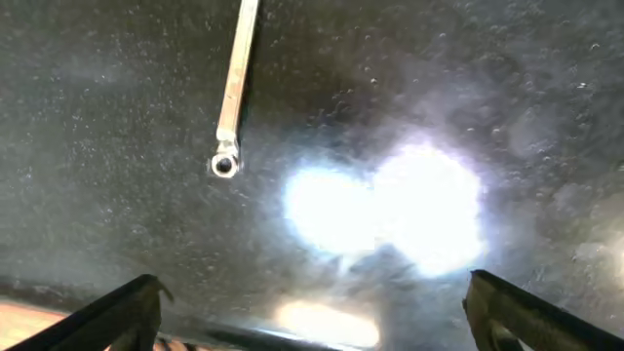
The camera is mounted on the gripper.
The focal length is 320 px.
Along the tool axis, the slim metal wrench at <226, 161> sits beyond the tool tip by 13.9 cm.
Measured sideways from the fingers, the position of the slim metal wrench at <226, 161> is 6.7 cm to the left.
